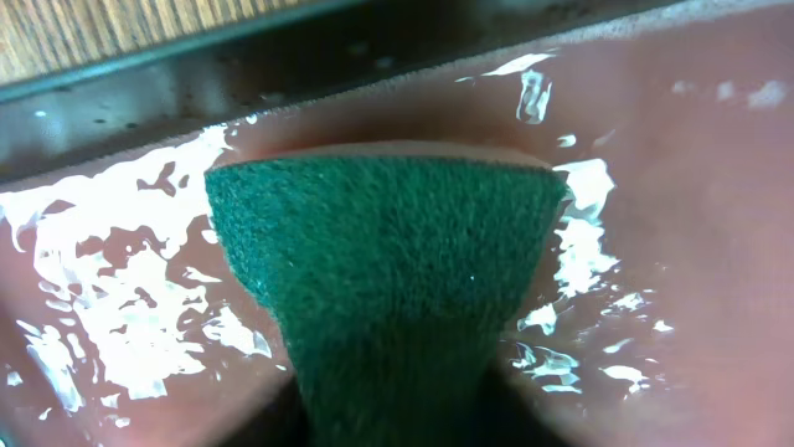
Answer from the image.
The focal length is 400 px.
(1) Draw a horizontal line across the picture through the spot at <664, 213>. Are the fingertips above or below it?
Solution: below
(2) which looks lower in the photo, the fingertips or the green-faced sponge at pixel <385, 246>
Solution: the fingertips
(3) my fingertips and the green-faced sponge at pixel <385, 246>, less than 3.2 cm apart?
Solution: nope
